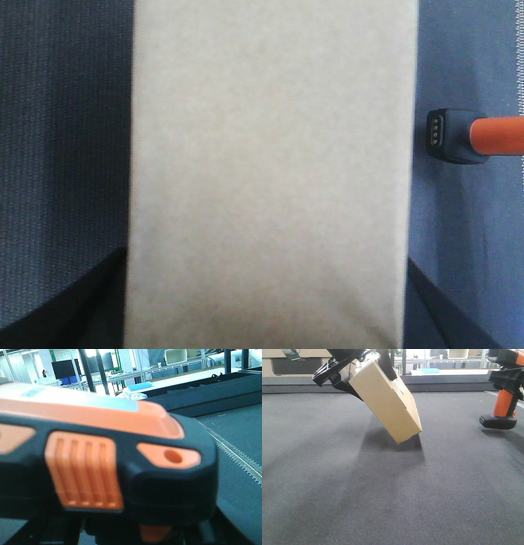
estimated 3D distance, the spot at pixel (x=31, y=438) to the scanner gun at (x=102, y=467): 2.3 cm
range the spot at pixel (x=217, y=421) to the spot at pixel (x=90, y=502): 58.6 cm
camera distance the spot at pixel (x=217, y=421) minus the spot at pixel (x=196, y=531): 51.1 cm
